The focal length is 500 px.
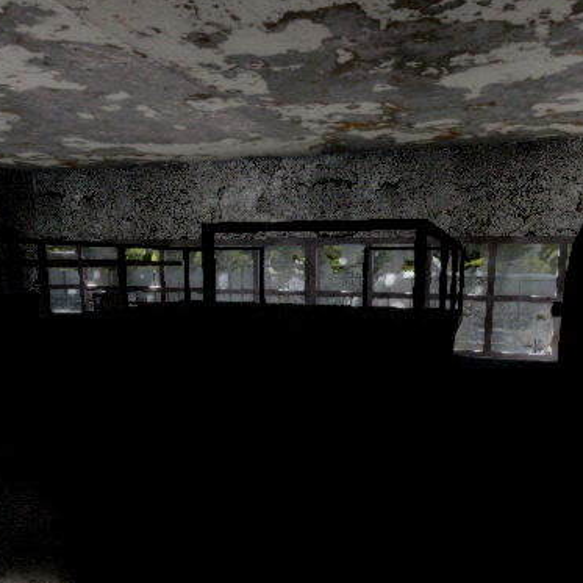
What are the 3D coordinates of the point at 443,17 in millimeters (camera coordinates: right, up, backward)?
(1509, 2652, -5110)

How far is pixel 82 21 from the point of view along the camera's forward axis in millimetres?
5495

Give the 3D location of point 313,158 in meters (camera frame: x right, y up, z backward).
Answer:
(0.54, 2.90, -11.47)

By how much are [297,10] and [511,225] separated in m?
6.67

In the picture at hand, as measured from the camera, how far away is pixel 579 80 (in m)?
6.59

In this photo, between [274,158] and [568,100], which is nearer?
[568,100]

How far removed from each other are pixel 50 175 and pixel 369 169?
28.7 feet

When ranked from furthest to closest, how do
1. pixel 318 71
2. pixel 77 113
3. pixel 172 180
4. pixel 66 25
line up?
pixel 172 180 → pixel 77 113 → pixel 318 71 → pixel 66 25

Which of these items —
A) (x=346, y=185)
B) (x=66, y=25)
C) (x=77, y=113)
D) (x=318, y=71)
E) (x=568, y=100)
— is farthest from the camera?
(x=346, y=185)

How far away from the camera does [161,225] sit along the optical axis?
42.9ft

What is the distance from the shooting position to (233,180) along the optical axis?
40.1ft

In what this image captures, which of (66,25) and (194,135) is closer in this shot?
(66,25)

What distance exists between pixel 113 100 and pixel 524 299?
26.9 feet

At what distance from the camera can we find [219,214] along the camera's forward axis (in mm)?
12426

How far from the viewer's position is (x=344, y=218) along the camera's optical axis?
1125 centimetres

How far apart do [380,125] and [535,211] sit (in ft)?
11.8

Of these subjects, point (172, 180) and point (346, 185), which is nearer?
point (346, 185)

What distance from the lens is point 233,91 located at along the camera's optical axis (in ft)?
24.4

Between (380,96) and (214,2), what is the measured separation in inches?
124

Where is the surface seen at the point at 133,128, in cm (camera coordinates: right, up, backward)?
(-280, 288, -964)

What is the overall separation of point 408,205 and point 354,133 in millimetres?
2062

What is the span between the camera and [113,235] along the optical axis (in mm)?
13632

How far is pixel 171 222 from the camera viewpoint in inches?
510
